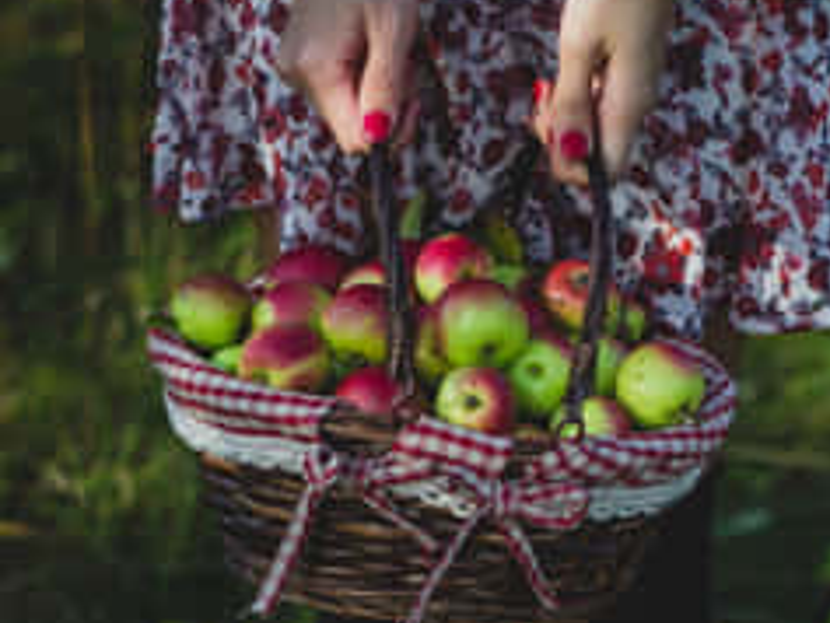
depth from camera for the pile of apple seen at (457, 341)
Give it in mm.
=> 1265mm
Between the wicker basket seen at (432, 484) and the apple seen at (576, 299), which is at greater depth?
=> The apple
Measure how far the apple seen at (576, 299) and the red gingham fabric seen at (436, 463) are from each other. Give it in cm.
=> 25.6cm
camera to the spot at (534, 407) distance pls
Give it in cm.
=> 131.0cm
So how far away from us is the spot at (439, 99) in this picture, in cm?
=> 135.9cm
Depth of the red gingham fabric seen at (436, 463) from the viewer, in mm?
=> 1150mm
